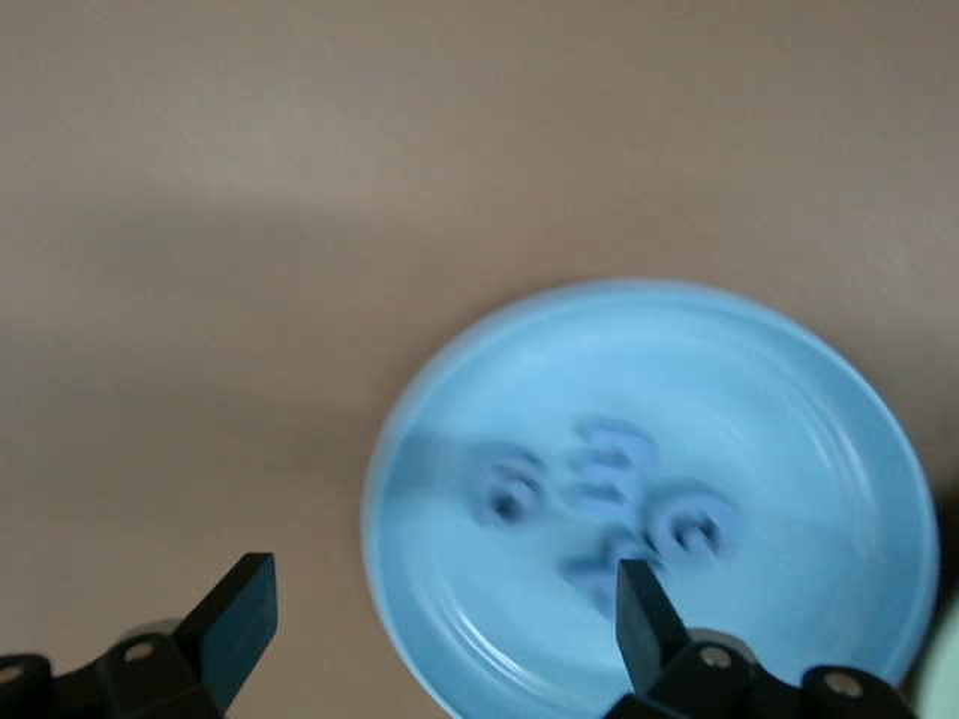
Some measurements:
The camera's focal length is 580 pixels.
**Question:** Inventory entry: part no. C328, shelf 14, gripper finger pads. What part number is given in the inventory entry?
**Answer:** C328

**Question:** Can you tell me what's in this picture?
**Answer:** A slightly blurred close-up shows a blue dish with a few small bluish-purple pieces shaped like letters or numbers, and the black fingers of a gripper at the bottom edge.

**Question:** For alignment with the blue plate at (838,450), how much vertical motion in the tool frame does the gripper need?
**Answer:** Up: 2.4 cm.

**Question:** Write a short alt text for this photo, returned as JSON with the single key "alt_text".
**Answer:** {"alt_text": "Blurry view of a round blue plate holding several small bluish-purple letter-like shapes, with two black gripper fingers in front"}

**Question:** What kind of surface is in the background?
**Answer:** A plain tan or brown surface

